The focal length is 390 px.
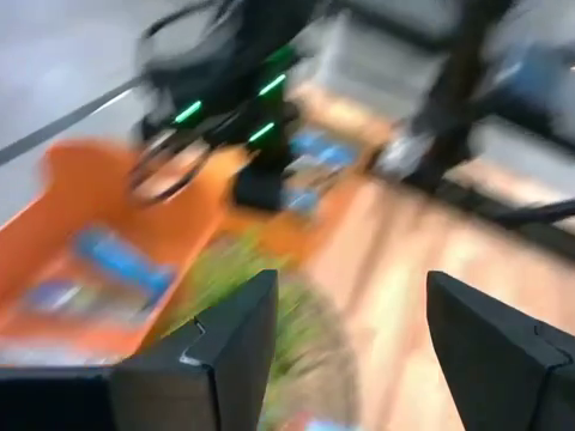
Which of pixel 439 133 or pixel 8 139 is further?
pixel 8 139

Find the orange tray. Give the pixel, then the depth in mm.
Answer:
(62, 240), 434 mm

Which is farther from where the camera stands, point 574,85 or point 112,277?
point 574,85

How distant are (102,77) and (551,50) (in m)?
2.093

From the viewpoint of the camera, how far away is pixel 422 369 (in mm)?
424

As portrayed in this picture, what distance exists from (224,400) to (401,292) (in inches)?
18.14

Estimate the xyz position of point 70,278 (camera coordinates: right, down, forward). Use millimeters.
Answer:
(-223, 65, 414)

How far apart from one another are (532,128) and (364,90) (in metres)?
1.884

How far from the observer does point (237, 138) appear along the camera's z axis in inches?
16.72

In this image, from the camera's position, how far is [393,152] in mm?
663

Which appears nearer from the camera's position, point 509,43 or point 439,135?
point 439,135

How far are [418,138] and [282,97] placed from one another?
35.5cm

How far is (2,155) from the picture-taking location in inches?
65.76

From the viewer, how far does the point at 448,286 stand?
8.9 centimetres

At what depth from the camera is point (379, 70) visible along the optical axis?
2769 millimetres

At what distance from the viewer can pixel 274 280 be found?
0.320ft

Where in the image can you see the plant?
(254, 259)

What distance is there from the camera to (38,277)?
409mm

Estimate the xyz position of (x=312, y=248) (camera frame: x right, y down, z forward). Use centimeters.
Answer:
(3.3, 4.4, 51.6)
